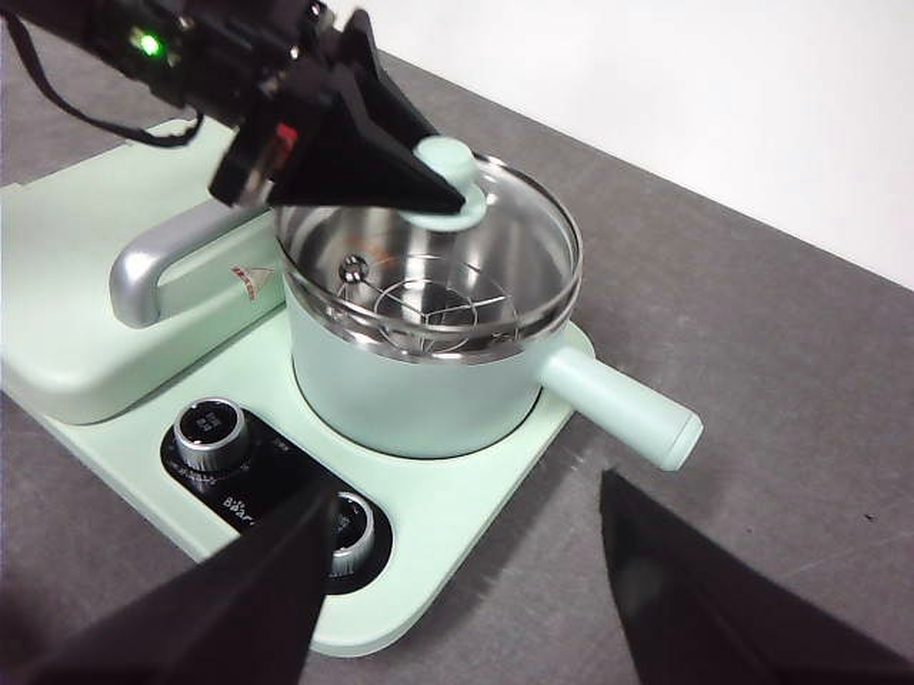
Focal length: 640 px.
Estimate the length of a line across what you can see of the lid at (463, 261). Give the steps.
Physical size: about 15.2 cm
Edge pixels: (303, 304), (577, 232)
Apparent size = sqrt((577 - 303)^2 + (304 - 232)^2) = 283 px
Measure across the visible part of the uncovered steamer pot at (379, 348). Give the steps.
Physical size: about 16.5 cm
Edge pixels: (484, 447), (497, 161)
Apparent size = sqrt((497 - 484)^2 + (447 - 161)^2) = 286 px
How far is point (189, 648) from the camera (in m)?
0.070
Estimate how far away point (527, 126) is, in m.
0.736
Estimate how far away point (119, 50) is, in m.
0.243
